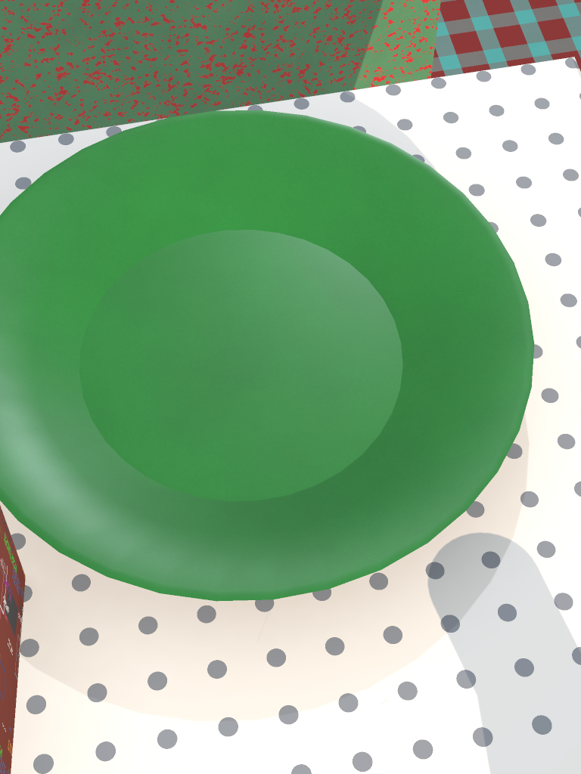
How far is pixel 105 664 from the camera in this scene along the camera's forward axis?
1.358 feet

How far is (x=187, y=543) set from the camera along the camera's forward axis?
0.420 metres

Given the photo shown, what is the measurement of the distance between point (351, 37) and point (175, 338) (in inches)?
13.74

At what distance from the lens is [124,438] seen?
17.67 inches

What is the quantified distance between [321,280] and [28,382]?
0.103 metres

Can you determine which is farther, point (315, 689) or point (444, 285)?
point (444, 285)

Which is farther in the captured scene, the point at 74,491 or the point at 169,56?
the point at 169,56

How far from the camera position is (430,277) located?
0.474 metres

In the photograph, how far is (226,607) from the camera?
0.424 meters

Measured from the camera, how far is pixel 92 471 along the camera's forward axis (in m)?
0.437

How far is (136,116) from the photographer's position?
2.565 ft

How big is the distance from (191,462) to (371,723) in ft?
0.319

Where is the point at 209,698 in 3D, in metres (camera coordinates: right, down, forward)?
(-0.023, 0.088, 0.409)

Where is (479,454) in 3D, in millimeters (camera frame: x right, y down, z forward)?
(56, 20, 431)

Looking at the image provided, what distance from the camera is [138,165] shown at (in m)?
0.491

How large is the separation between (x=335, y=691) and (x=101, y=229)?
0.575 ft

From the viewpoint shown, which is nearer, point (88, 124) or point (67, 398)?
point (67, 398)
